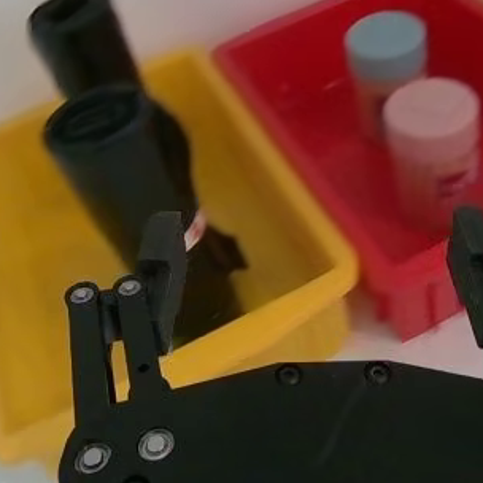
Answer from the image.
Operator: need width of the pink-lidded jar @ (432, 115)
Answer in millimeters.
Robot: 47
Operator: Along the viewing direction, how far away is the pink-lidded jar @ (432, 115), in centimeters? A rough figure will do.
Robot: 34
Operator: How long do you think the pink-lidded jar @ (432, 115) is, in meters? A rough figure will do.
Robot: 0.09
